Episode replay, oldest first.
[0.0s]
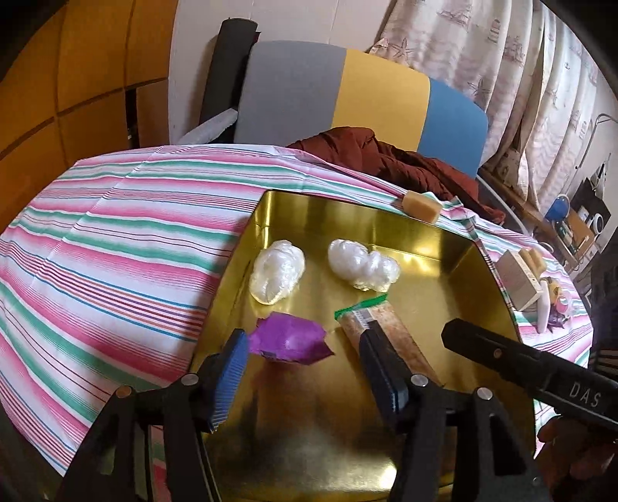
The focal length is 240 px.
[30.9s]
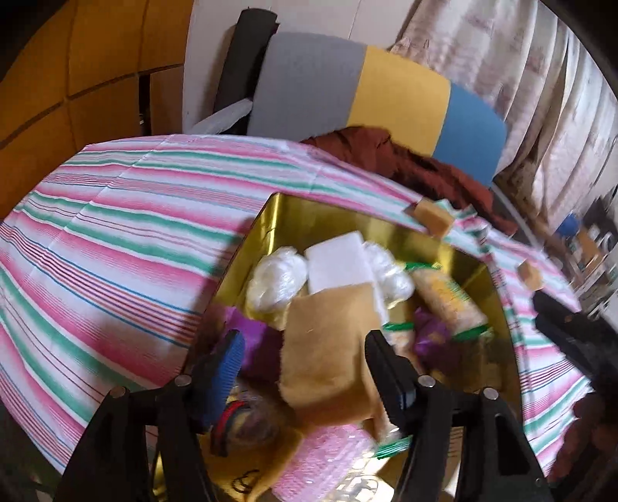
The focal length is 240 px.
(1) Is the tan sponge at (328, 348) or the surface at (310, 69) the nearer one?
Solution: The tan sponge at (328, 348).
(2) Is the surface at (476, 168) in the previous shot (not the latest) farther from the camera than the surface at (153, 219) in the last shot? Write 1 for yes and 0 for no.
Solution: 1
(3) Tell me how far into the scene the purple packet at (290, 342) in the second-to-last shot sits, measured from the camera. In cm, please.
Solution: Around 13.9 centimetres.
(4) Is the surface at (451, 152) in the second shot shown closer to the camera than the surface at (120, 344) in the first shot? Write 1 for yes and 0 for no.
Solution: 0
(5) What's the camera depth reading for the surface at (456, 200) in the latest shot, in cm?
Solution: Around 50.0 centimetres.
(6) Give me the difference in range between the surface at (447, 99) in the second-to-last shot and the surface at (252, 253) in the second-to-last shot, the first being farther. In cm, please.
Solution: Around 45.8 centimetres.
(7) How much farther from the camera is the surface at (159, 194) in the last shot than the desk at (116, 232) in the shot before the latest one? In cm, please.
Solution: 4.3 centimetres.
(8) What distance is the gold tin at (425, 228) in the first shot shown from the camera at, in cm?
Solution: Around 25.4 centimetres.
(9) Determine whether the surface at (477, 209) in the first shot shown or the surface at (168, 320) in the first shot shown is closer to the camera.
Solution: The surface at (168, 320) in the first shot shown.
